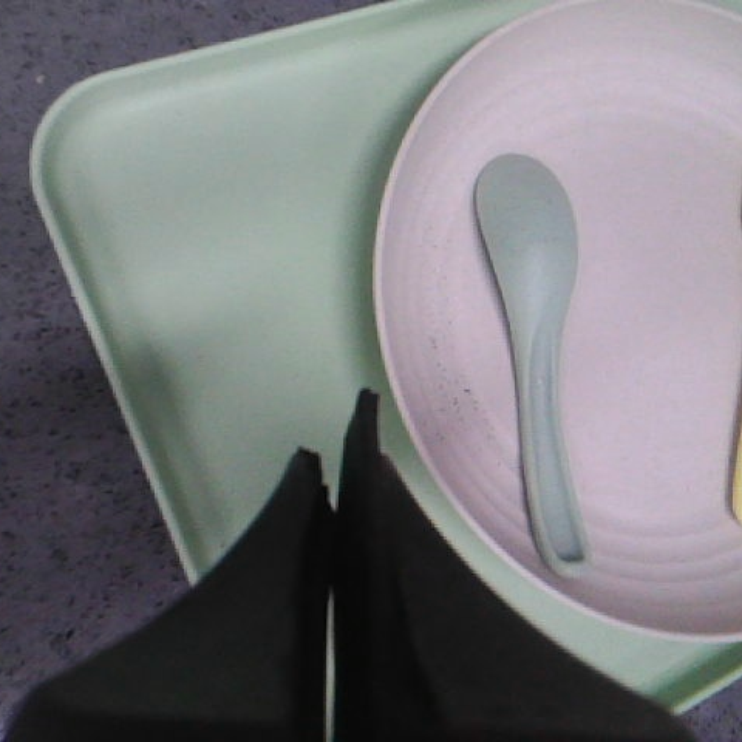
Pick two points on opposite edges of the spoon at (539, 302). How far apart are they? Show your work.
Actual size ≈ 14.4 cm
Edge pixels: (514, 154), (584, 561)
Apparent size = √((584 − 514)² + (561 − 154)²) = 413 px
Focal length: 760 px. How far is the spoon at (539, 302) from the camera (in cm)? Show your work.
Distance = focal length × actual size / apparent size = 760 × 14.4 / 413 = 26.5 cm
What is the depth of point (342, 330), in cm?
26.1
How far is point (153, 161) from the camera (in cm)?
25.5
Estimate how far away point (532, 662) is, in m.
0.067
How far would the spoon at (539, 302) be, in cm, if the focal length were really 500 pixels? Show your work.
Distance = focal length × actual size / apparent size = 500 × 14.4 / 413 = 17.4 cm
